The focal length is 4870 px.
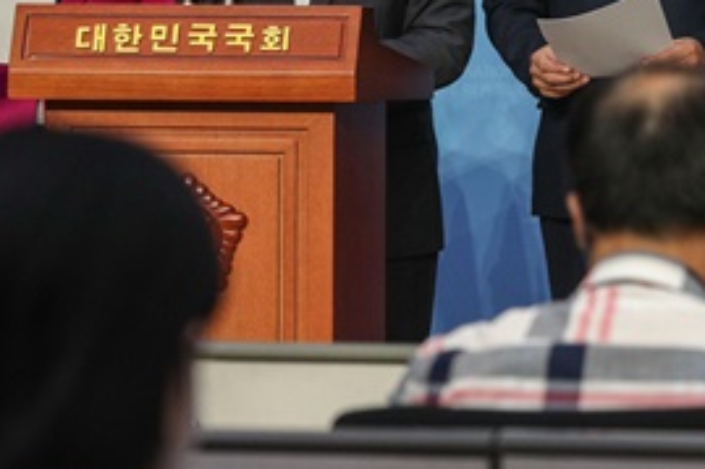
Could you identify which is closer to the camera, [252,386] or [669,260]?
[669,260]

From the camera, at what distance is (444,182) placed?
40.9 feet

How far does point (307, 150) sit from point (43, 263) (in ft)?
18.9

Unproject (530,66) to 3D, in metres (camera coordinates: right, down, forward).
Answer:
(0.33, -0.31, 8.98)

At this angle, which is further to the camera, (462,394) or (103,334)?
(462,394)

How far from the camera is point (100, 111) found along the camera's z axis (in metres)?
8.32

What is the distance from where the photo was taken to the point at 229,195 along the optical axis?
8.15 meters

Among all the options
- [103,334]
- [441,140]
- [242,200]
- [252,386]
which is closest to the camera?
[103,334]

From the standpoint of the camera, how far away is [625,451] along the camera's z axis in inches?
156

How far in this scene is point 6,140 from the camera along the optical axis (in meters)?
2.49

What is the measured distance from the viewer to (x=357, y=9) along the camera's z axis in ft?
26.5

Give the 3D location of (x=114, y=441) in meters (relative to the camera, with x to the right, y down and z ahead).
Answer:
(-0.12, 0.10, 2.35)

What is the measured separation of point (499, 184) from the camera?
489 inches

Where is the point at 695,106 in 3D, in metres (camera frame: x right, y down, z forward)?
(0.33, -0.12, 4.63)

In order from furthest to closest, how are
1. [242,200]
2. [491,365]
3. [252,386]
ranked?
[242,200] → [252,386] → [491,365]

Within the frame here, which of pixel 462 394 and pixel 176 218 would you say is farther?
pixel 462 394

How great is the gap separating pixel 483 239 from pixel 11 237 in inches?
400

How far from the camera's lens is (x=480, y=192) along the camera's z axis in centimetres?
1245

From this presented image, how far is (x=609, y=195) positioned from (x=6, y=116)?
499cm

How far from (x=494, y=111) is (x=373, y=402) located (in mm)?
6521

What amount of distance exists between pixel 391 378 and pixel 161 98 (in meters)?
2.42

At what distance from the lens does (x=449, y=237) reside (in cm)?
1251

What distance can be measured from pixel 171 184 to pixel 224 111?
5.73m
